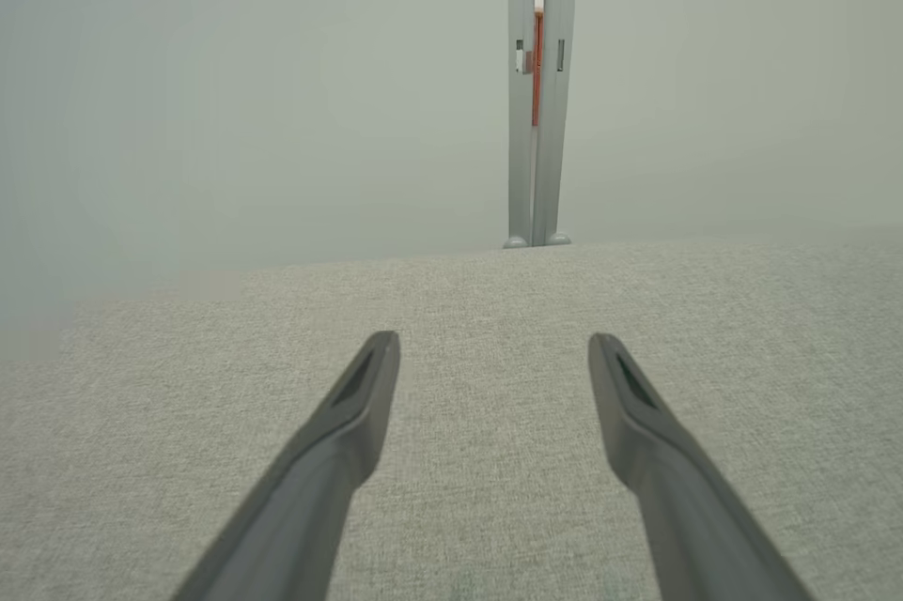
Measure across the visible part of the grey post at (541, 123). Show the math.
Physical size: about 7.8 cm
Endpoints: (508, 123), (565, 124)
Size in the image = sqrt((565 - 508)^2 + (124 - 123)^2) = 57 px
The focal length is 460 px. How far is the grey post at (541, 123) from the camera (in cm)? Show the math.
Distance = focal length * physical size / size in the image = 460 * 7.8 / 57 = 62.9 cm
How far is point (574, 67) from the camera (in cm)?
58.6
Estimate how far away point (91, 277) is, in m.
0.647
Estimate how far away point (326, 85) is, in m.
0.558
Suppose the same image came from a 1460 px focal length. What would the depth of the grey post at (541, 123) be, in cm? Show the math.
Distance = focal length * physical size / size in the image = 1460 * 7.8 / 57 = 199.8 cm
